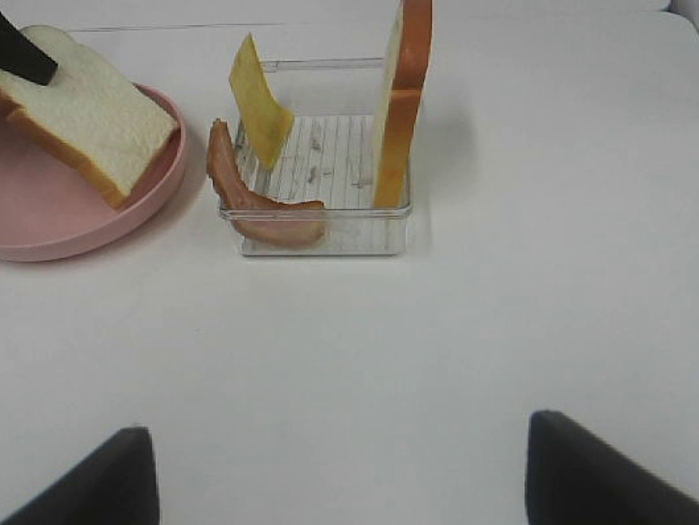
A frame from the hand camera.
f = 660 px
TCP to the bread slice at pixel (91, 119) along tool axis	413 mm.
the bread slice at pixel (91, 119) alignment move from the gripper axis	Left 170 mm / up 17 mm.
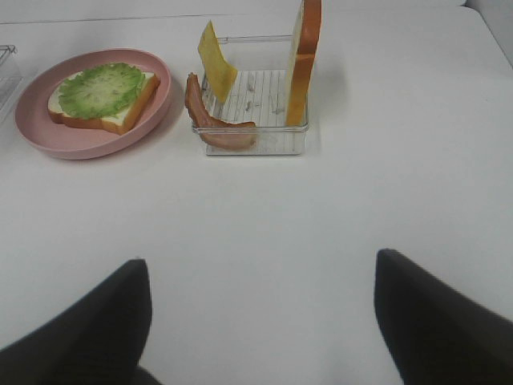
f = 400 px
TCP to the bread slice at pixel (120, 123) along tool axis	383 mm.
